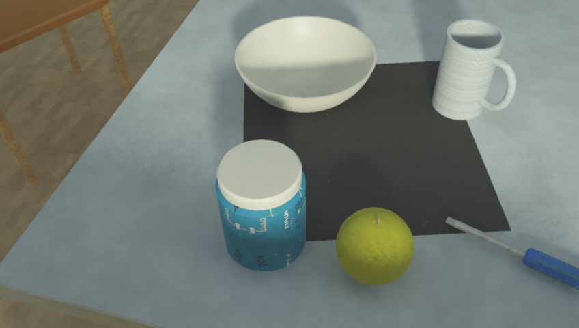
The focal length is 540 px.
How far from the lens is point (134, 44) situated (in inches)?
84.15

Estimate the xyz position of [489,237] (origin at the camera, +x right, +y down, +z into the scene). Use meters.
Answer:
(0.203, 0.075, 0.553)

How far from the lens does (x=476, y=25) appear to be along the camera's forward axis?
0.67m

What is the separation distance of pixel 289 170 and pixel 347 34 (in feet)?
1.08

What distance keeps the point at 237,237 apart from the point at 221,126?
22.6 centimetres

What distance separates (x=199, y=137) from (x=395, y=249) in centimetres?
30.6

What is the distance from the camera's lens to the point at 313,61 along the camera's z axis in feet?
2.54

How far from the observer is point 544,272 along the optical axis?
528 mm

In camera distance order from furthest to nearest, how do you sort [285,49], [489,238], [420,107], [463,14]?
1. [463,14]
2. [285,49]
3. [420,107]
4. [489,238]

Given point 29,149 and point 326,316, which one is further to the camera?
point 29,149

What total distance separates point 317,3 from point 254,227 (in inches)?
20.99

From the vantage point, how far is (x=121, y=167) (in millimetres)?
652

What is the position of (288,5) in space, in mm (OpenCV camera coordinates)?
(-2, -263, 901)

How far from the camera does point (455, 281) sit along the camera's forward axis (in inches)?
21.06

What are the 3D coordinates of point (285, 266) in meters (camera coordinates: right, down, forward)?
(-0.004, 0.102, 0.542)

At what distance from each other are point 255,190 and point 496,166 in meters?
0.32

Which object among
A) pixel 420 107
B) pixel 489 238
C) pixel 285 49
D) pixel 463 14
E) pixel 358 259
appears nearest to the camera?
pixel 358 259

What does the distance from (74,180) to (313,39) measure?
0.37 meters

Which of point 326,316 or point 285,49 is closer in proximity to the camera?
point 326,316

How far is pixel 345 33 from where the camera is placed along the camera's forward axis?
75.2 cm

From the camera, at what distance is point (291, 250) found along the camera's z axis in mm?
531

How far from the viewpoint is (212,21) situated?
0.87 m
